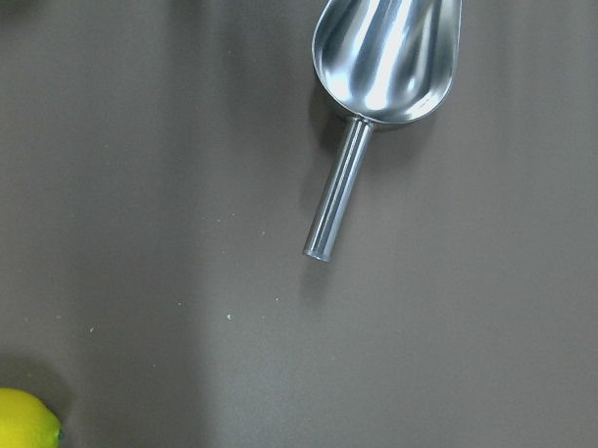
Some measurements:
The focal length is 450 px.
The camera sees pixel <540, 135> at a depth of 34.4 centimetres.
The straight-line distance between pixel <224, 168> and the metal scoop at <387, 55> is 14.0 centimetres.
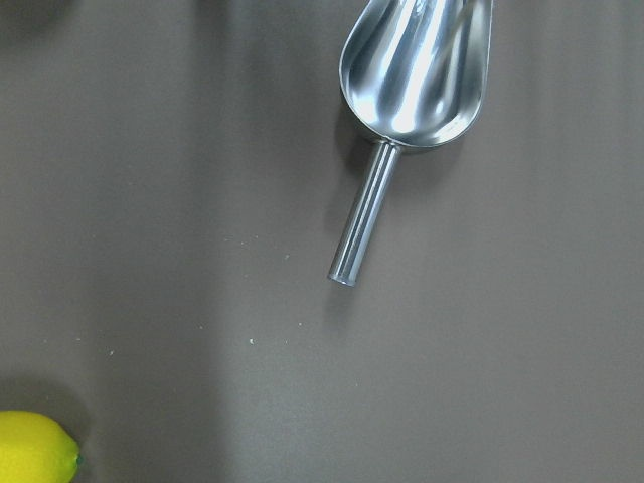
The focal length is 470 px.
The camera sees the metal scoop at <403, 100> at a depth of 31.6 centimetres.
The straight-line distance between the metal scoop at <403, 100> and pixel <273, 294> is 16.3 centimetres.
